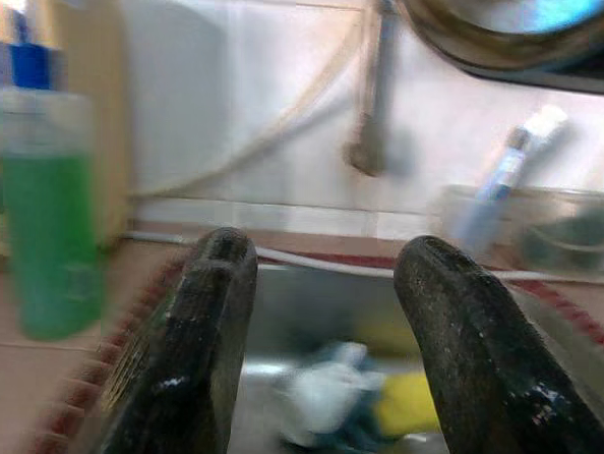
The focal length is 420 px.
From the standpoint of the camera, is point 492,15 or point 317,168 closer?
point 492,15

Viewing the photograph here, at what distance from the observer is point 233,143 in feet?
1.653

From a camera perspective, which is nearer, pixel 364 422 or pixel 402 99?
pixel 364 422

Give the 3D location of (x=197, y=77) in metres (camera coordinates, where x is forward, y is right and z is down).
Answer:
(0.478, -0.123, -0.175)

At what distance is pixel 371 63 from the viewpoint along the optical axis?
1.498 ft

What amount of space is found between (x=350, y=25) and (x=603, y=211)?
0.359 m

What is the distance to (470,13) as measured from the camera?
411mm

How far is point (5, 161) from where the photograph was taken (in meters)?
0.251

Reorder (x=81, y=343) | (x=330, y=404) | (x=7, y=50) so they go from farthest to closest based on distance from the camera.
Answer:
(x=330, y=404) → (x=81, y=343) → (x=7, y=50)

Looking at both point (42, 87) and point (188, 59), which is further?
point (188, 59)

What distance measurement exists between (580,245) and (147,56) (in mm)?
530

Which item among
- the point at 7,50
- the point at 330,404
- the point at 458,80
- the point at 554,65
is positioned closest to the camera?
the point at 7,50

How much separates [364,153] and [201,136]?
20.0 centimetres

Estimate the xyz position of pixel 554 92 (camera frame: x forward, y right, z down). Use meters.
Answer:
(0.505, 0.314, -0.167)

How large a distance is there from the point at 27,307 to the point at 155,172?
0.256 metres

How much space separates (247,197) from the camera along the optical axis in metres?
0.530

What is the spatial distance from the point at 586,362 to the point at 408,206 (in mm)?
257

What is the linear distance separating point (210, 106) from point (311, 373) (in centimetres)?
32.3

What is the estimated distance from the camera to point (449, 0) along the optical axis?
41.1 centimetres

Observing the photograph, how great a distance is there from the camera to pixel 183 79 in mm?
478

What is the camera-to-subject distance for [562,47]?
428 mm

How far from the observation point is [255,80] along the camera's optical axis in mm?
483

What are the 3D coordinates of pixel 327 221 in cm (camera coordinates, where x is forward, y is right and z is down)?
(54.5, 3.4, -0.8)
